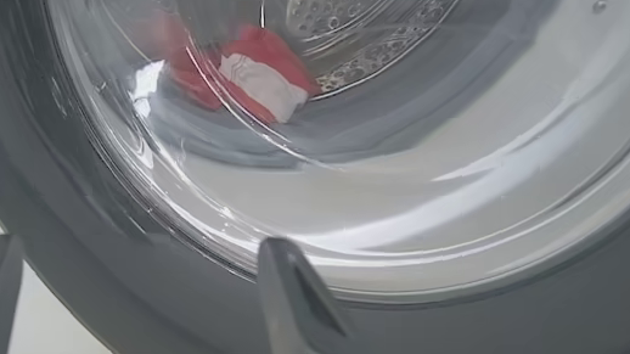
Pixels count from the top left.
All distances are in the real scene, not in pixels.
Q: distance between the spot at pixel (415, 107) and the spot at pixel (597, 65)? roughly 0.112 m
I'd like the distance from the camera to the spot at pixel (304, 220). roughly 0.457 m
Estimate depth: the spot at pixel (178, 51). roughly 0.420 m
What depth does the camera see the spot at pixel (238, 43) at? roughly 0.447 m
